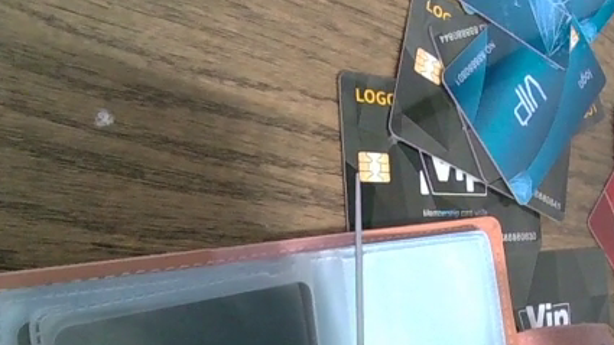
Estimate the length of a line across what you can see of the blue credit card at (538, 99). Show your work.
Real size ≈ 5.3 cm
Opposite edges: (492, 27), (567, 145)
Size in the image = √((567 - 492)² + (145 - 27)²) = 140 px
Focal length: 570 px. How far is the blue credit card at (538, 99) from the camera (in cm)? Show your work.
Distance from the camera = focal length · real size / size in the image = 570 · 5.3 / 140 = 21.6 cm
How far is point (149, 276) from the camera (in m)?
0.114
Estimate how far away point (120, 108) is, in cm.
12.2
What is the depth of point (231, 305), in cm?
12.1
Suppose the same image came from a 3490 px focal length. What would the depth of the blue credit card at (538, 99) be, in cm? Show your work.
Distance from the camera = focal length · real size / size in the image = 3490 · 5.3 / 140 = 132.1 cm
